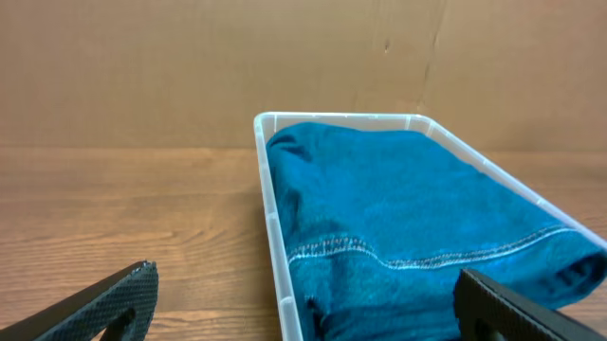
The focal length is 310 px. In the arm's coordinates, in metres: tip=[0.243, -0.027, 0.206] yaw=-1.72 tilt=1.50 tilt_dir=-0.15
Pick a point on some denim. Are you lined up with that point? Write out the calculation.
Denim: pixel (408, 208)
Where the gripper would land if lowered straight down: below the picture
Error right in the picture ≈ 0.107 m
Error up in the picture ≈ 0.171 m
Picture right, in the arm's axes = (cos(yaw), sin(yaw)) = (cos(-1.72), sin(-1.72)) = (-0.149, -0.989)
Picture up, in the arm's axes = (-sin(yaw), cos(yaw)) = (0.989, -0.149)
Move = error right × picture right + error up × picture up = 0.107 × (-0.149, -0.989) + 0.171 × (0.989, -0.149) = (0.153, -0.131) m
Goal = tip + move = (0.243, -0.027) + (0.153, -0.131) = (0.396, -0.158) m
Distance to move = √(0.153² + (-0.131)²) = 0.201 m
Lined up (within 0.02 m)? 0.201 ≥ 0.02, so no
